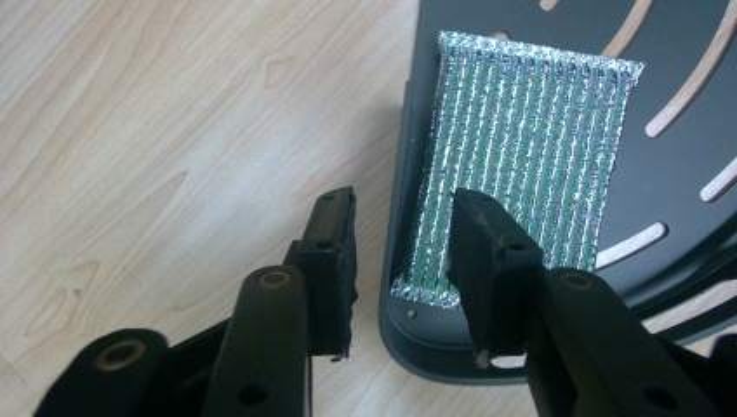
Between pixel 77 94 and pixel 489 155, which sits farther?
pixel 77 94

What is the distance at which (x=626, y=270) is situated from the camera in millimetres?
183

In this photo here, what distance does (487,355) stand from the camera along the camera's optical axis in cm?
8.1

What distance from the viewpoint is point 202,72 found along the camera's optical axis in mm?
204

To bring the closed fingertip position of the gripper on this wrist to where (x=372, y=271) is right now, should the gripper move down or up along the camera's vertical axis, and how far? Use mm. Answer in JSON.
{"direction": "down", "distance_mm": 25}

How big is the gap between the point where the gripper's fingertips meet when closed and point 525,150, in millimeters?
81

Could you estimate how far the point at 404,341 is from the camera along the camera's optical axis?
18.8 cm

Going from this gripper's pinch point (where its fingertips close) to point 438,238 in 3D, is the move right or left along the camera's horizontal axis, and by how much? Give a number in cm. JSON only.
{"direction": "right", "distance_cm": 2.1}

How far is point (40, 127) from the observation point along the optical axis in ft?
0.698

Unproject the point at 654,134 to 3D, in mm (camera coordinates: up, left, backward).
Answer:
(36, -139, -182)

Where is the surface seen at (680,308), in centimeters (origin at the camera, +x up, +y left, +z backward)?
(-4.8, -15.1, -18.2)

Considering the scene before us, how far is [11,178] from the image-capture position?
214 millimetres

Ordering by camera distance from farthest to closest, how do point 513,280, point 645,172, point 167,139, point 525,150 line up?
1. point 167,139
2. point 645,172
3. point 525,150
4. point 513,280

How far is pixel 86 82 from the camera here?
21.0 cm

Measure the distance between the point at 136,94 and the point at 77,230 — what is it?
0.083m

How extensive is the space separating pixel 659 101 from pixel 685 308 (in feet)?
0.332

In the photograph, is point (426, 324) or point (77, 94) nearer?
point (426, 324)

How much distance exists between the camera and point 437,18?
19.1 centimetres

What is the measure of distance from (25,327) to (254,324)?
23.8cm

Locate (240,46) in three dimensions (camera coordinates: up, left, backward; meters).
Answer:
(0.088, 0.069, -0.202)

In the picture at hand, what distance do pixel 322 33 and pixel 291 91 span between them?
34mm

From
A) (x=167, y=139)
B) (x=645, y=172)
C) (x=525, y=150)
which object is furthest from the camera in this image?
(x=167, y=139)

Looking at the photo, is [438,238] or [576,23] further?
[576,23]

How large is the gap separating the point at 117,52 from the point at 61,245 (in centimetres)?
11.3

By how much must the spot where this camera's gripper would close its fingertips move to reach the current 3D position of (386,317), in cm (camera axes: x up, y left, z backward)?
(-4.6, 0.1, -7.2)

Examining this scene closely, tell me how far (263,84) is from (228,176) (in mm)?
53

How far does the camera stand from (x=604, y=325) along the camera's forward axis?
60 mm
